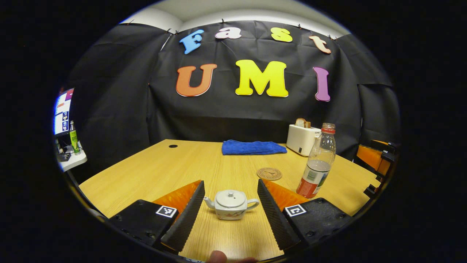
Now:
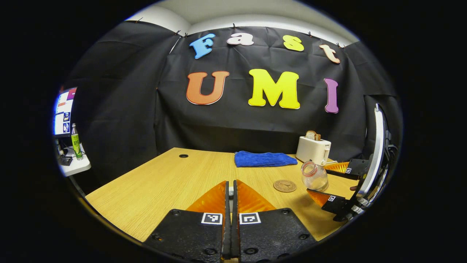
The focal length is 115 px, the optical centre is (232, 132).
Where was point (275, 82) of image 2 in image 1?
[262, 71]
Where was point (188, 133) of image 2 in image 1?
[179, 125]
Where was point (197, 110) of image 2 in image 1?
[186, 102]
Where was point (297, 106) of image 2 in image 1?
[286, 94]
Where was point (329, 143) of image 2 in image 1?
[319, 130]
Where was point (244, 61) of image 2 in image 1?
[231, 53]
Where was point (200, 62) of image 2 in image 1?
[189, 56]
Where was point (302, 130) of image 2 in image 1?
[291, 118]
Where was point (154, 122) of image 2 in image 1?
[146, 116]
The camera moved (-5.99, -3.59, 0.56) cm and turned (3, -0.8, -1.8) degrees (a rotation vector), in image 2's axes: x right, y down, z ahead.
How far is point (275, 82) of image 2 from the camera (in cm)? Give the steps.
In image 1: (262, 71)
Lens distortion: too large to triangulate
Depth by eye ~ 63.6 cm
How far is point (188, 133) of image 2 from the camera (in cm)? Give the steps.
In image 1: (179, 125)
Lens distortion: too large to triangulate
Depth by eye ~ 70.8 cm
